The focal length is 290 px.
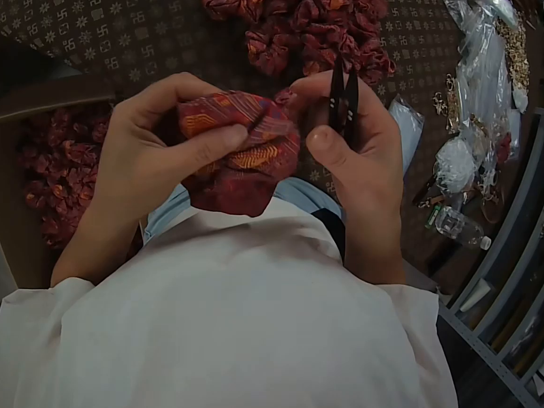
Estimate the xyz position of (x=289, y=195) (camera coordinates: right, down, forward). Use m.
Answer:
(0.024, -0.012, 0.401)

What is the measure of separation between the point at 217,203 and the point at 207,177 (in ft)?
0.085

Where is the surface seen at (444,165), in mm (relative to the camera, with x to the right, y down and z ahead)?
(445, -89, 635)

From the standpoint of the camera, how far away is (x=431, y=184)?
2.168 feet

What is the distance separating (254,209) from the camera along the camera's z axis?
23.1 centimetres

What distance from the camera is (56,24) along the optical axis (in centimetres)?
32.3

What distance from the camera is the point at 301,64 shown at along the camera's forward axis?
476 mm

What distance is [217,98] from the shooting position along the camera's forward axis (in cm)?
15.6

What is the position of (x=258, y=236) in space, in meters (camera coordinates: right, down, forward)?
(-0.011, 0.027, 0.239)

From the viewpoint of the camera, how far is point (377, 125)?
0.588ft

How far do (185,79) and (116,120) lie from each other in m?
0.050

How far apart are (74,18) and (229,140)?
1.456ft

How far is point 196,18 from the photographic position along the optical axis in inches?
15.88

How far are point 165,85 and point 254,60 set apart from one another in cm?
32.7

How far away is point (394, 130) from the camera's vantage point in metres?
0.179

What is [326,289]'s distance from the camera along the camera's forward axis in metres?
0.195
